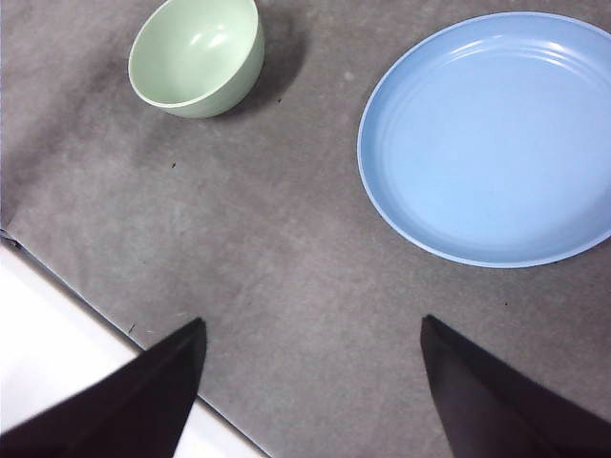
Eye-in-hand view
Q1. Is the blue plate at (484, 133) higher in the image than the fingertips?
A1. yes

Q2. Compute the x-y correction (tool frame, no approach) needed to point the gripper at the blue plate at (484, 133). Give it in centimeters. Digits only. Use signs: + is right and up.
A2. [+12.9, +2.1]

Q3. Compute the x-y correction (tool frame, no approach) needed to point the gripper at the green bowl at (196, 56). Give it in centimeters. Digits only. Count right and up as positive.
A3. [-12.2, +7.5]

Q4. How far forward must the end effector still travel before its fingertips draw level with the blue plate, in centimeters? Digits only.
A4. 22.7

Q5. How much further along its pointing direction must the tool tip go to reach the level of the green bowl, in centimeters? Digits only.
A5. 38.2

